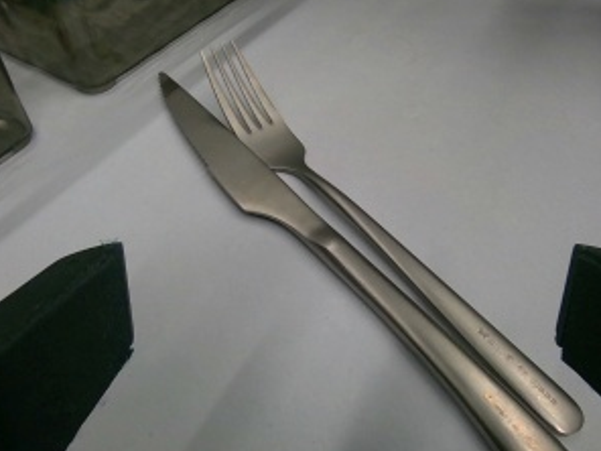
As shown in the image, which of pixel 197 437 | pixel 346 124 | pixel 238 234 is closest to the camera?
pixel 197 437

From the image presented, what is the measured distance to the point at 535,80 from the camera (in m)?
0.245

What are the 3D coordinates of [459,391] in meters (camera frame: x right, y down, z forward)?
(0.048, 0.050, 0.132)

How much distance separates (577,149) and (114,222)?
21.2 cm

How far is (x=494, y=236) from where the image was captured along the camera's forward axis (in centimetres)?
17.5

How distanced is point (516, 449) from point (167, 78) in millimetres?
205

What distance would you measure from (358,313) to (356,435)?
0.127ft

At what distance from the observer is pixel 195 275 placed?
15.4 centimetres

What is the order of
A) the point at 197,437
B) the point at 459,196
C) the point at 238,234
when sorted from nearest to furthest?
the point at 197,437, the point at 238,234, the point at 459,196

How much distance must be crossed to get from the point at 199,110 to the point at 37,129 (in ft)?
0.228

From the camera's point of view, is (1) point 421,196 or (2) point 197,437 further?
(1) point 421,196

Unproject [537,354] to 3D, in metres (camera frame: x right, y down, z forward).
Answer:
(0.079, 0.043, 0.145)

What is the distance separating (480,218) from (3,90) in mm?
192

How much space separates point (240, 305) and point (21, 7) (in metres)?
0.157

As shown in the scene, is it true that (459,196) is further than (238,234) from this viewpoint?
Yes

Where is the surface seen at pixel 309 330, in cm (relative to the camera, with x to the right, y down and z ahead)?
(0.3, 3.4, 14.5)

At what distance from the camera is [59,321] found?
63 millimetres

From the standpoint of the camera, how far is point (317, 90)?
0.730 ft

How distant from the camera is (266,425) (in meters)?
0.126

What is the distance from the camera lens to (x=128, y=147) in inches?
7.42

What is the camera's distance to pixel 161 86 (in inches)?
8.31

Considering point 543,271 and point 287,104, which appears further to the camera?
point 287,104

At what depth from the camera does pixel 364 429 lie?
12.7 cm
